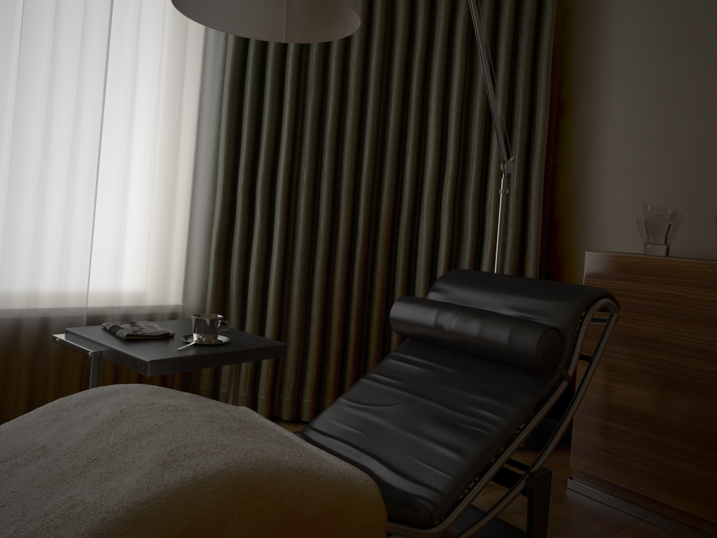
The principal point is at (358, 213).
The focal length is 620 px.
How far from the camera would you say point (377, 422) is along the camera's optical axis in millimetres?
1709

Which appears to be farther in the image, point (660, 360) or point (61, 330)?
point (61, 330)

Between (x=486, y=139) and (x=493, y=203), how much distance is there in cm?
31

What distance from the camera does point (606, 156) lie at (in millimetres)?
2756

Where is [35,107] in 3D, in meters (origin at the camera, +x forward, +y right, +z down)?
(2.47, -1.29, -0.42)

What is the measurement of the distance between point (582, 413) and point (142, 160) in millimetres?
2095

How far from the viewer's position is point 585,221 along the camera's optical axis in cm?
281

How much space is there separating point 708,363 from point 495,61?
1531 mm

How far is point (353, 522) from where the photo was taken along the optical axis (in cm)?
115

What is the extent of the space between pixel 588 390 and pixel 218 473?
66.1 inches

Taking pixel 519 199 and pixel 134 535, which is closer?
pixel 134 535

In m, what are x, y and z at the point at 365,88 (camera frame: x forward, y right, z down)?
(2.92, 0.03, -0.59)

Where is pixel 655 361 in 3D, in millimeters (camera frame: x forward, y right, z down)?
(2100, 1009, 502)

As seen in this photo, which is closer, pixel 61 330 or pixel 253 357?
pixel 253 357

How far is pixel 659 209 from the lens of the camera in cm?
223

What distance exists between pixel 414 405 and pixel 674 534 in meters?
1.05

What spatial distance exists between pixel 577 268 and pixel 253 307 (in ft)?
4.88

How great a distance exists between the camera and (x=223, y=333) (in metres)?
2.11

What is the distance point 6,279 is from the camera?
94.5 inches

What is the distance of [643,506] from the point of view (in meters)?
2.12

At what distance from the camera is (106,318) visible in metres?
2.68

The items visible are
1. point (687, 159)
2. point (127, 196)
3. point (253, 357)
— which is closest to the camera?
point (253, 357)

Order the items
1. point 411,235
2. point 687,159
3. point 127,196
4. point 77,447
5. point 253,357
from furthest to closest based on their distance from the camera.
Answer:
point 411,235
point 127,196
point 687,159
point 253,357
point 77,447
